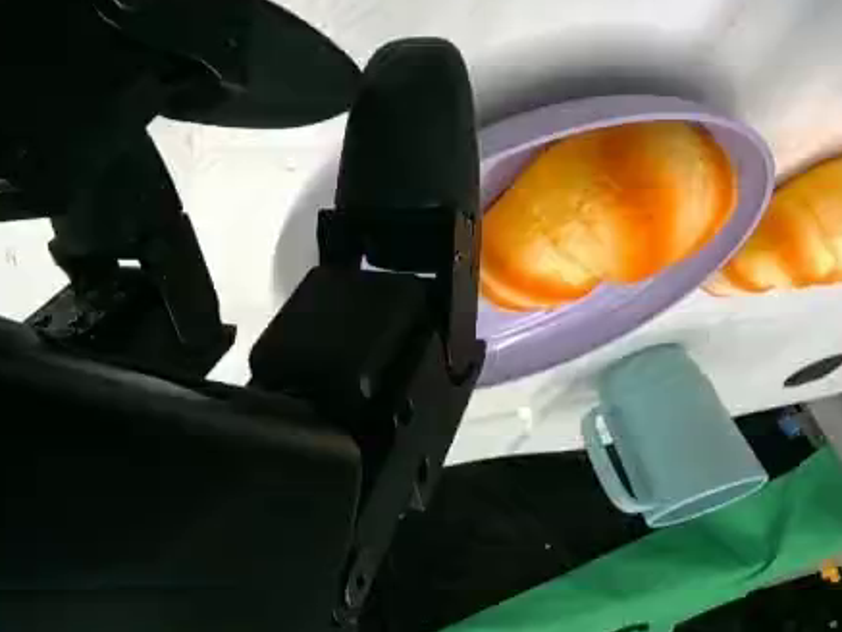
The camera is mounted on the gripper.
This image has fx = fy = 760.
Operator: The mug width? Answer in a sentence.
Robot: The estimated width of the mug is 90 mm.
